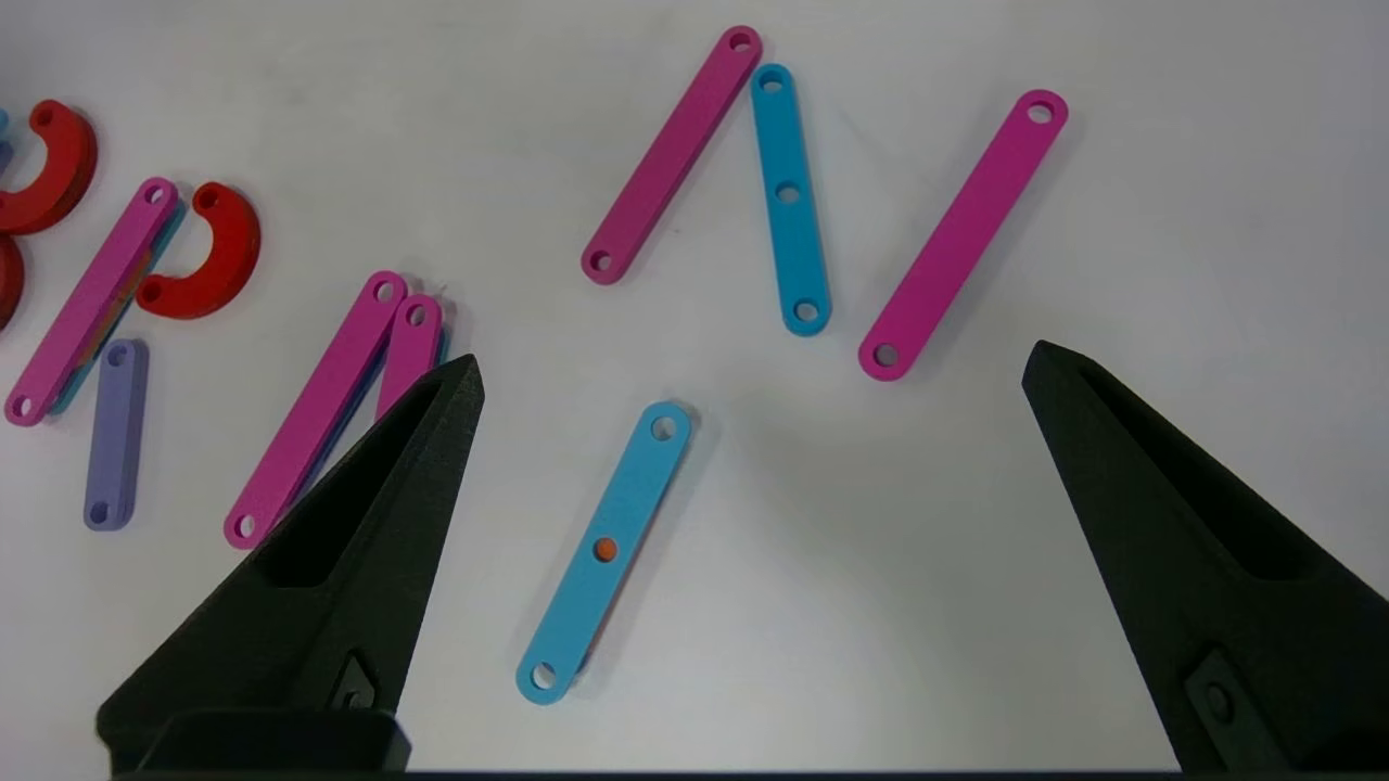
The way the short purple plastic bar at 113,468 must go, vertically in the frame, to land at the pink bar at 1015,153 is up.
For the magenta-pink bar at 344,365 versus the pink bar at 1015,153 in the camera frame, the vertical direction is down.
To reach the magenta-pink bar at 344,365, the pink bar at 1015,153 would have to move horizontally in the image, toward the left.
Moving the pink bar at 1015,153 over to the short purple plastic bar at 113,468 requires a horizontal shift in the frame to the left.
